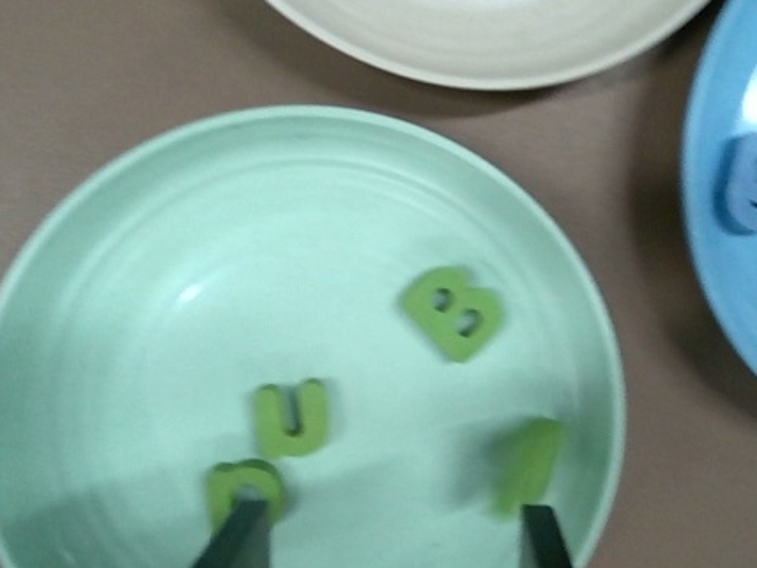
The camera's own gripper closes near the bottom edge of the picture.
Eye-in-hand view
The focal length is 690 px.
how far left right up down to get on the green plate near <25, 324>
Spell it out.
Left four inches and up two inches

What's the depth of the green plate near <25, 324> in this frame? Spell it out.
Eight inches

